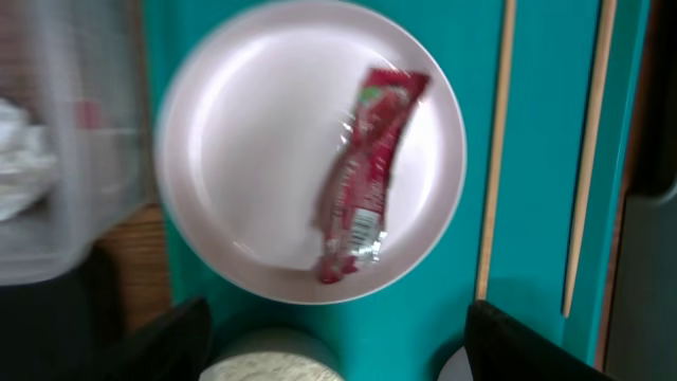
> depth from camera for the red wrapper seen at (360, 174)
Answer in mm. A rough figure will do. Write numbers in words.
two hundred twenty-three millimetres
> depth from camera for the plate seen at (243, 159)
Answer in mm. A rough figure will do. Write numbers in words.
two hundred twenty-one millimetres
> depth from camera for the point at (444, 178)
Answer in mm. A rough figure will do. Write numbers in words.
two hundred twenty-three millimetres
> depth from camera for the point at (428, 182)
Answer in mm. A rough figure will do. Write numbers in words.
two hundred twenty-eight millimetres
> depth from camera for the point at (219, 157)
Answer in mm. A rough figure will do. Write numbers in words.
two hundred seventeen millimetres
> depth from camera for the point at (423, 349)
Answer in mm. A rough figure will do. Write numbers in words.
two hundred sixty-four millimetres
